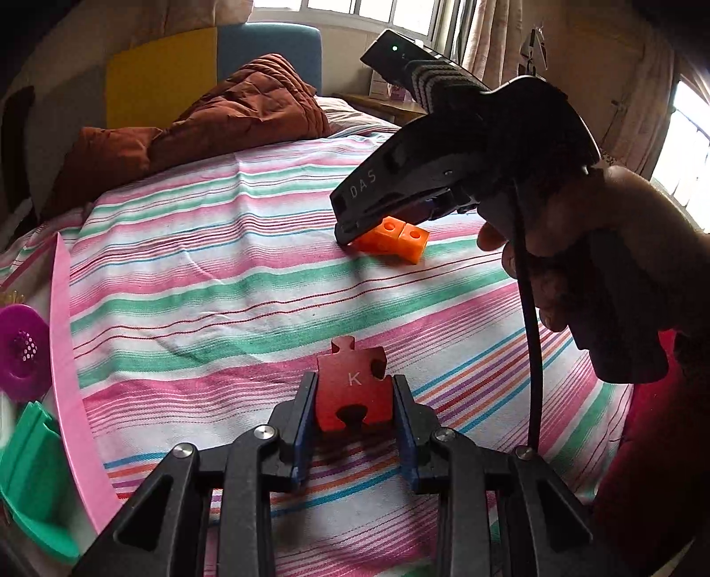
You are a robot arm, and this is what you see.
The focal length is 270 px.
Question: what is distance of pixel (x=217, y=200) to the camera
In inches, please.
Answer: ~8.9 in.

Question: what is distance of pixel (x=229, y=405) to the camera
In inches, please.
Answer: ~4.2 in.

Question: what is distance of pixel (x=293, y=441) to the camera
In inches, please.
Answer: ~2.8 in.

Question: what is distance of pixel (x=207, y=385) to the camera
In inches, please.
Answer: ~4.4 in.

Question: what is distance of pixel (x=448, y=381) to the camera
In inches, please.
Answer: ~5.2 in.

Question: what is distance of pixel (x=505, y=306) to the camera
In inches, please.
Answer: ~7.1 in.

